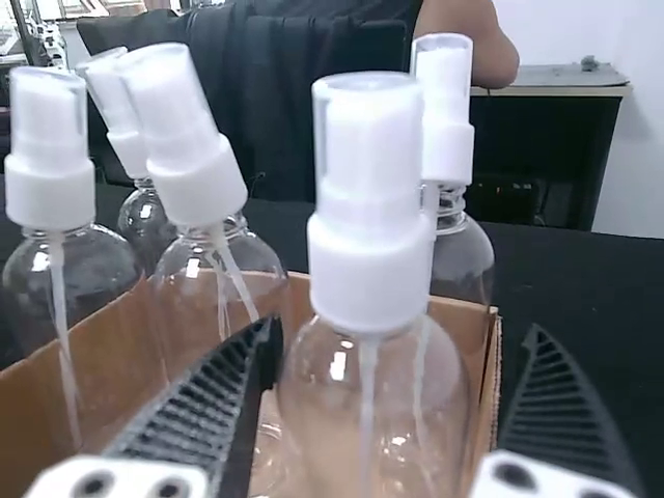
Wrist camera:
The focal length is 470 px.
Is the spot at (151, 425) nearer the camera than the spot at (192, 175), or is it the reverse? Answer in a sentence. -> The spot at (151, 425) is the nearer one.
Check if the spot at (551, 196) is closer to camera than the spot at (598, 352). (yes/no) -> no
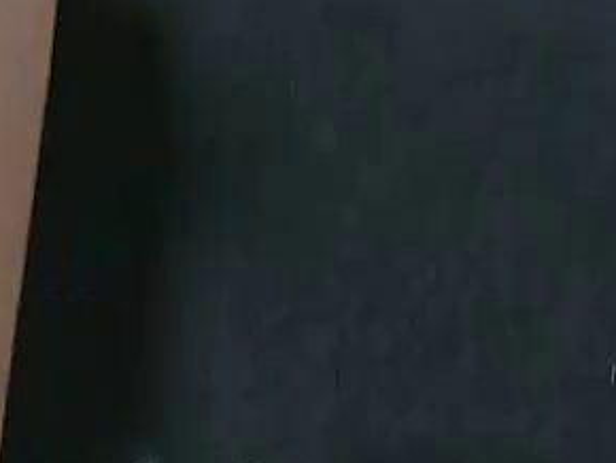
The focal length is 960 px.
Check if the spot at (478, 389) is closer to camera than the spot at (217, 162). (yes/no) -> yes
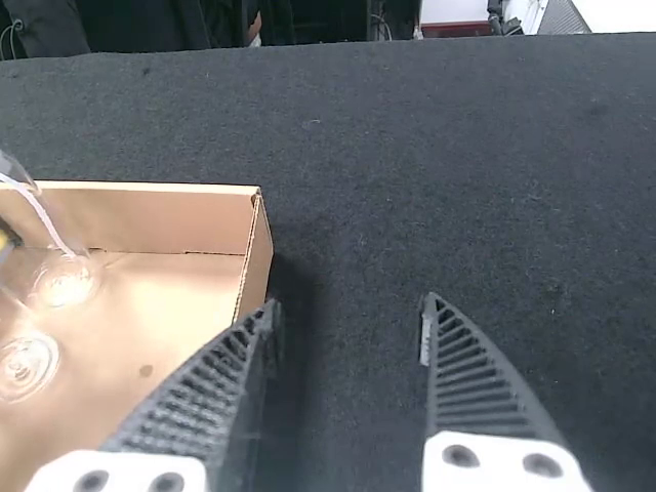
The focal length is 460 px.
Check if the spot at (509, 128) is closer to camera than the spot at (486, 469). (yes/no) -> no
